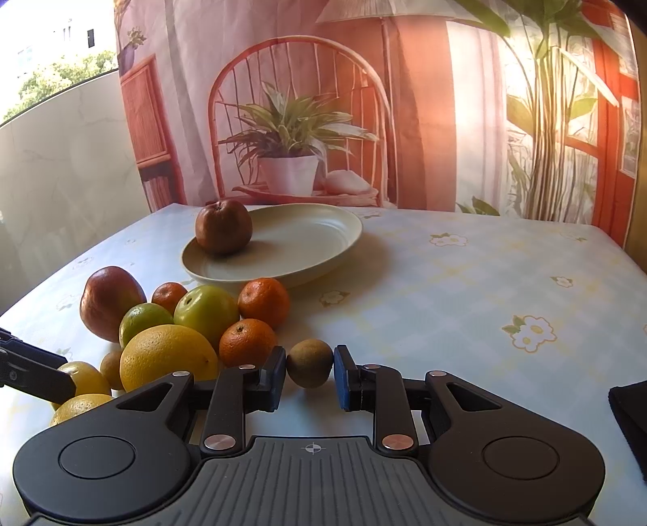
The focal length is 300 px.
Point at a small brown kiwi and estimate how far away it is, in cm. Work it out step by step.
Location: (308, 364)
Edge pixels: (301, 386), (316, 339)
Size in pixels = √((316 - 301)² + (386 - 339)²) = 49 px
Real size ≈ 2.4 cm
Distance from the camera = focal length · real size / size in pixels = 300 · 2.4 / 49 = 14.7 cm
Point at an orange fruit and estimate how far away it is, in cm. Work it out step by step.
Location: (250, 340)
Edge pixels: (219, 342), (276, 342)
Size in pixels = 276 - 219 = 57 px
Real size ≈ 3.5 cm
Distance from the camera = focal length · real size / size in pixels = 300 · 3.5 / 57 = 18.4 cm
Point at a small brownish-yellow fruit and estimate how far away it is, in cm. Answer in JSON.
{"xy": [108, 367], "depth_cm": 17.1}
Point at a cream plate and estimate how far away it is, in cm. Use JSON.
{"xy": [299, 242], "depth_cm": 33.8}
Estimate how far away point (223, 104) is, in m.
0.55
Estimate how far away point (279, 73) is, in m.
0.47
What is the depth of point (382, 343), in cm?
19.6
